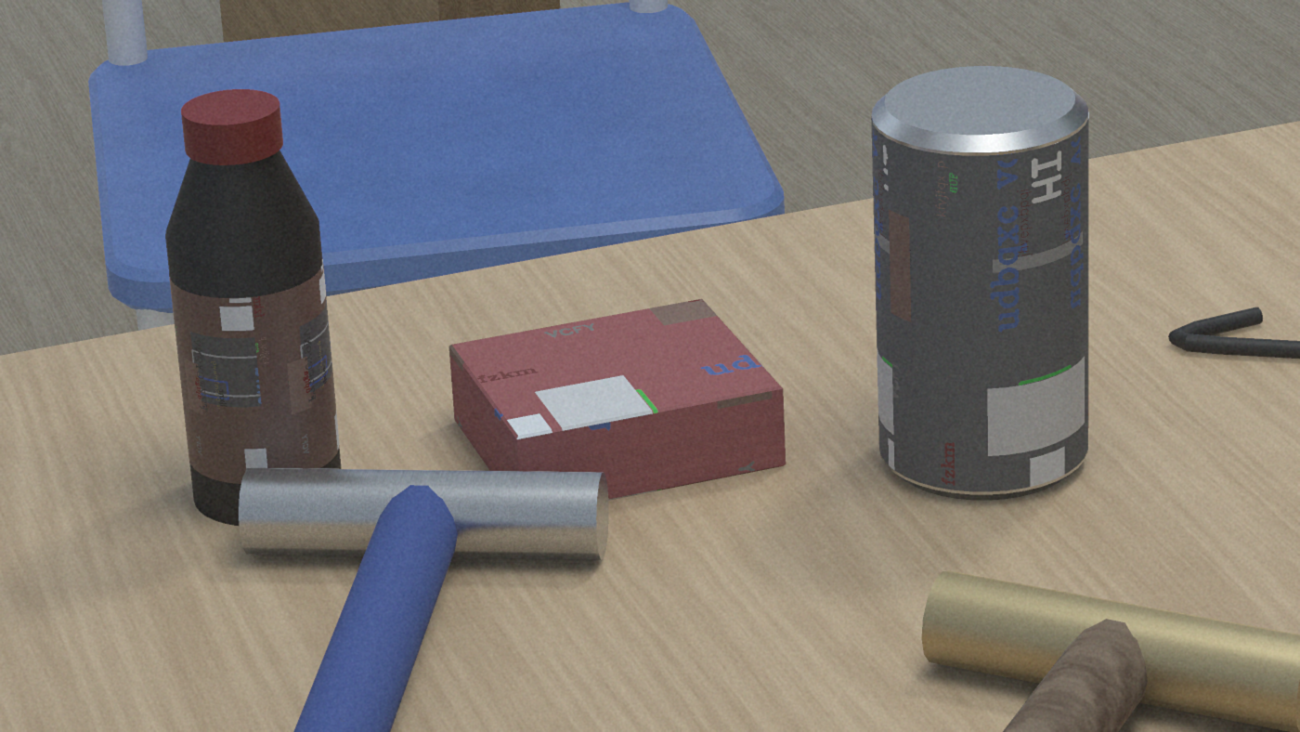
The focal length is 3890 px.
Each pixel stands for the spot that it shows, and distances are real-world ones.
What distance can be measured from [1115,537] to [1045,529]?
0.02m

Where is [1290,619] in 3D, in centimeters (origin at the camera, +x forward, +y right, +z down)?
(113.1, 18.6, 7.4)

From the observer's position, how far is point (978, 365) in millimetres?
1185

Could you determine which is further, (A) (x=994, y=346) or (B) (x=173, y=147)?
(B) (x=173, y=147)

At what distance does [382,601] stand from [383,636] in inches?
0.72

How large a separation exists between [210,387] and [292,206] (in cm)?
6.3

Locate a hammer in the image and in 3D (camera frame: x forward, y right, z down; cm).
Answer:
(407, 557), at (113.8, -7.1, 5.6)

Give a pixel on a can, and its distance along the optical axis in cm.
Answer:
(981,281), 117.2 cm

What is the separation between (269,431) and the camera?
120.2 centimetres

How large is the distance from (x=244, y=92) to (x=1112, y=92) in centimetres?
278.9

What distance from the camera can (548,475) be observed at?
3.869 ft

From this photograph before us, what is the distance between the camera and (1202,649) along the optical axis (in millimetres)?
1070

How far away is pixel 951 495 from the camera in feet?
3.96

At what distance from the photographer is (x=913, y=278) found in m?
1.18

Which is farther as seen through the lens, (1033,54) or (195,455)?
(1033,54)

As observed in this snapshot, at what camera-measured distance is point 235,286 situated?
3.872ft

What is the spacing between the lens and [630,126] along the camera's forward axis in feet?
8.63

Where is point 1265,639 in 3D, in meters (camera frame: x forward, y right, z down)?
(1.067, 0.169, 0.075)

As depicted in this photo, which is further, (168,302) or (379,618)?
(168,302)
